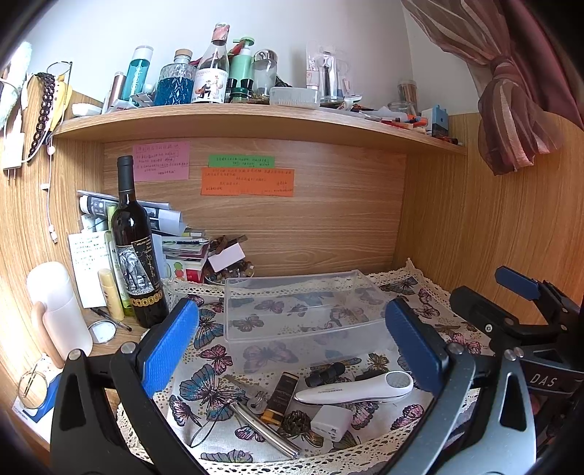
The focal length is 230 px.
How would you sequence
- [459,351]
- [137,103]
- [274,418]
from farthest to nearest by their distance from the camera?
1. [137,103]
2. [274,418]
3. [459,351]

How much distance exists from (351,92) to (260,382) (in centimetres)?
58.3

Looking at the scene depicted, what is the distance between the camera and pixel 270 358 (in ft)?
0.83

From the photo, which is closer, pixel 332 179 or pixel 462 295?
pixel 462 295

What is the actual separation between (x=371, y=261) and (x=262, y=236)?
31.5 centimetres

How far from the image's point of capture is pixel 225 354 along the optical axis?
28.4 centimetres

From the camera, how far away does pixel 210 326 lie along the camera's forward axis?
1.099 feet

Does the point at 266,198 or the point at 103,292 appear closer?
the point at 103,292

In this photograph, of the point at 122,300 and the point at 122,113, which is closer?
the point at 122,113

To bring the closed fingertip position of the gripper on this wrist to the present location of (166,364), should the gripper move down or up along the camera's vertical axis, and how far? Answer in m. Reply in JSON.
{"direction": "down", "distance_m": 0.018}

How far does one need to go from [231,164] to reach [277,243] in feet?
0.69

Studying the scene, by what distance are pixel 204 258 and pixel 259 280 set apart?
12.2 cm

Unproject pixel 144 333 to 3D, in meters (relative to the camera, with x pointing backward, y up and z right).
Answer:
(-0.293, -0.166, -0.251)

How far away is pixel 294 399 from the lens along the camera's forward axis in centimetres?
22.1

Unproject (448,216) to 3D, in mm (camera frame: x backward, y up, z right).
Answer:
(-410, 44, 347)

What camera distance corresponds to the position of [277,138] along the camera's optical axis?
17.48 inches

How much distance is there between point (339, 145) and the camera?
493mm

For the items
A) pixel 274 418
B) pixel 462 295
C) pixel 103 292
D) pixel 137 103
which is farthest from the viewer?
pixel 103 292

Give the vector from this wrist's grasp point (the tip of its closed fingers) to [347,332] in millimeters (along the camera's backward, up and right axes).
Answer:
(-135, -90, 72)

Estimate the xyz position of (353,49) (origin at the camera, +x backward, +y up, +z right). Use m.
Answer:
(-0.436, 0.508, 0.168)

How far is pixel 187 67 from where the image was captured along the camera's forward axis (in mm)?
233

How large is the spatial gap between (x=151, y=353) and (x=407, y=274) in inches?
23.05

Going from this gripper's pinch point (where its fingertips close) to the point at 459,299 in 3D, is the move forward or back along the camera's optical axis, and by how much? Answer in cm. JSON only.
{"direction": "back", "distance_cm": 2.4}

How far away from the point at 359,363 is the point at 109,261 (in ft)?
1.49

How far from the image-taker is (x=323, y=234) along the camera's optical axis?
551 mm

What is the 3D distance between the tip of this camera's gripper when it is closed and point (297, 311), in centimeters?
30.0

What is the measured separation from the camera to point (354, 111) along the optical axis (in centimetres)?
29.2
